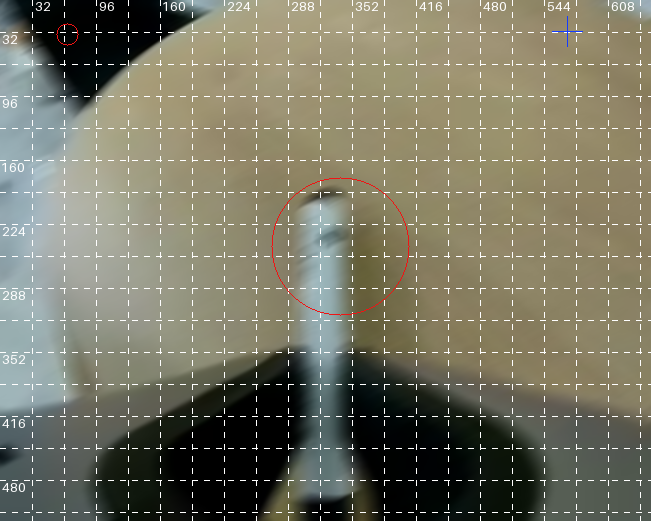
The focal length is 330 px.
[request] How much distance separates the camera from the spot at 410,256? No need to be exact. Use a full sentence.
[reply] Measured from the camera, the spot at 410,256 is 14 centimetres away.
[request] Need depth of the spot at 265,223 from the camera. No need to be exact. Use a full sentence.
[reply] The spot at 265,223 appears at a camera distance of 16 centimetres.
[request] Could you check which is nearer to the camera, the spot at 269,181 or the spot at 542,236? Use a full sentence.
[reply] From the camera's viewpoint, the closer of the spot at 269,181 and the spot at 542,236 is the spot at 542,236.
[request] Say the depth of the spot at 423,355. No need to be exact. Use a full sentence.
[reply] The picture puts the spot at 423,355 at a depth of 12 centimetres.
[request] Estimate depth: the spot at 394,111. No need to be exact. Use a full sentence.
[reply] The z-distance from the camera to the spot at 394,111 is 18 centimetres.
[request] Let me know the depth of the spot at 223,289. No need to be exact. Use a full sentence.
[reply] The spot at 223,289 has a depth from the camera of 15 centimetres.
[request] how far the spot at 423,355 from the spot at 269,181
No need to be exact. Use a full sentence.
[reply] The vector from the spot at 423,355 to the spot at 269,181 has a length of 11 centimetres.
